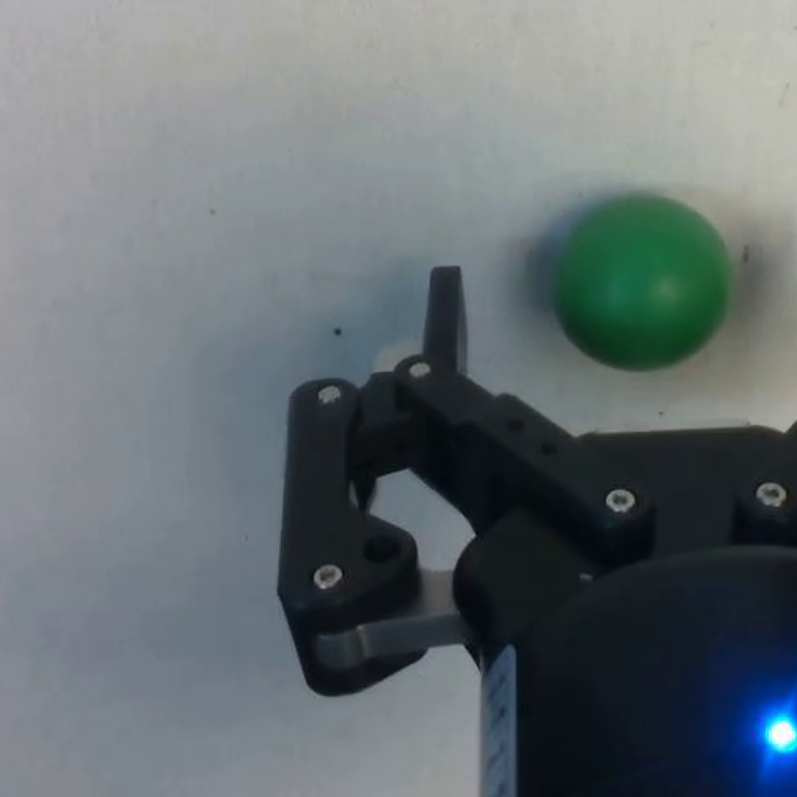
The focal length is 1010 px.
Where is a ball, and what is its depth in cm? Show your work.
Pixel: (643, 281)
Edge pixels: (555, 283), (731, 283)
Apparent span = 731 - 555 = 176 px
True span ≈ 4.2 cm
Depth = focal length * true span / apparent span = 1010 * 4.2 / 176 = 24.1 cm
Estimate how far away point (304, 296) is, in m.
0.276
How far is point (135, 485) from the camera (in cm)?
31.9
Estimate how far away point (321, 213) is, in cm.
26.0
